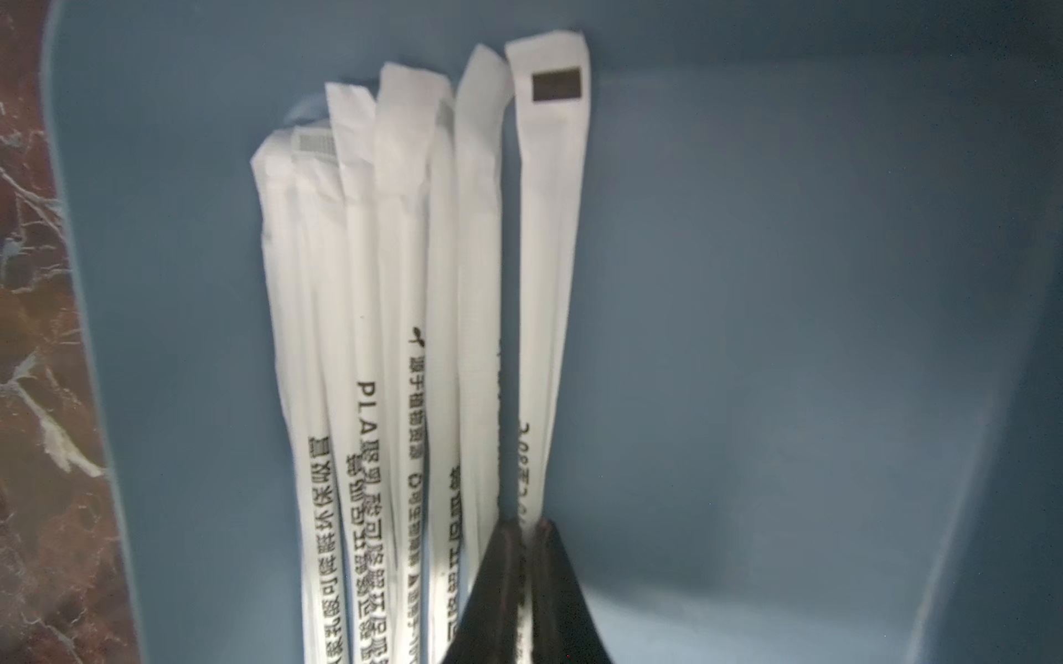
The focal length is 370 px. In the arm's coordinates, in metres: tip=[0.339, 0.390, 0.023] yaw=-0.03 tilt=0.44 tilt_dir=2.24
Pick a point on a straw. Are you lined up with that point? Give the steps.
Straw: at (546, 259)
Going straight down, the gripper lands at: (535, 514)
Gap right in the picture ≈ 0.005 m
Gap up in the picture ≈ 0.066 m
Picture right, in the arm's axes = (cos(yaw), sin(yaw)) = (cos(-0.03), sin(-0.03)) = (1.000, -0.030)
Picture up, in the arm's axes = (-sin(yaw), cos(yaw)) = (0.030, 1.000)
Move = gap right × picture right + gap up × picture up = 0.005 × (1.000, -0.030) + 0.066 × (0.030, 1.000) = (0.007, 0.066) m
New position = tip + move = (0.339, 0.390) + (0.007, 0.066) = (0.346, 0.456) m
Distance to move = √(0.007² + 0.066²) = 0.066 m
Lined up (within 0.02 m)? 0.066 ≥ 0.02, so no
